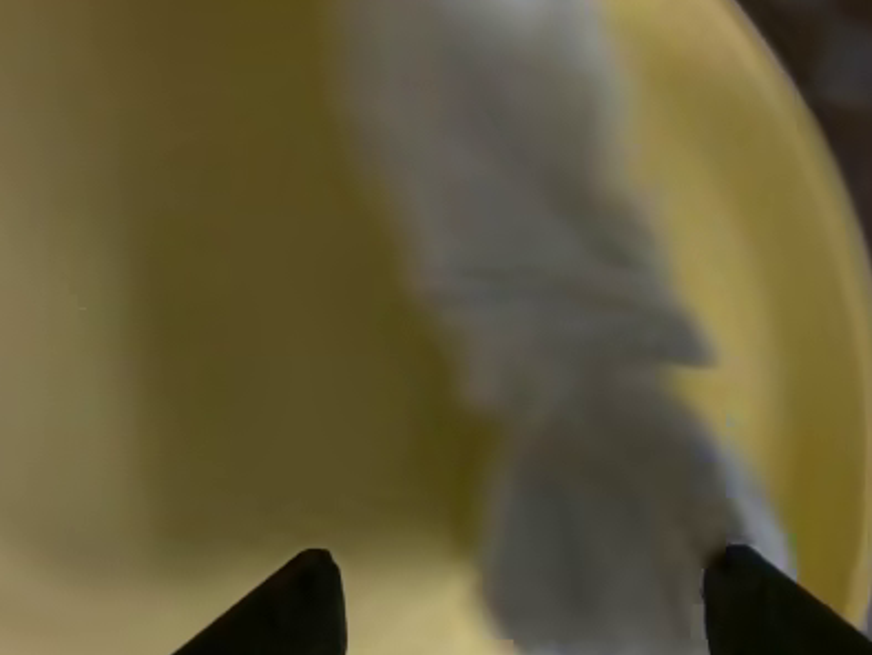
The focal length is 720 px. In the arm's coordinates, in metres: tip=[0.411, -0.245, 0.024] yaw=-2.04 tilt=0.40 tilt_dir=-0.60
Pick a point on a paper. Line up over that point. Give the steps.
Paper: pixel (556, 375)
Spot straight below the gripper: (505, 534)
Offset right in the picture ≈ 0.007 m
Offset up in the picture ≈ 0.026 m
Picture right, in the arm's axes = (cos(yaw), sin(yaw)) = (cos(-2.04), sin(-2.04)) = (-0.452, -0.892)
Picture up, in the arm's axes = (-sin(yaw), cos(yaw)) = (0.892, -0.452)
Move = offset right × picture right + offset up × picture up = 0.007 × (-0.452, -0.892) + 0.026 × (0.892, -0.452) = (0.020, -0.018) m
Goal = tip + move = (0.411, -0.245) + (0.020, -0.018) = (0.431, -0.263) m
Length of the move = √(0.020² + (-0.018)²) = 0.027 m
Lined up already (within 0.02 m)? 0.027 ≥ 0.02, so no
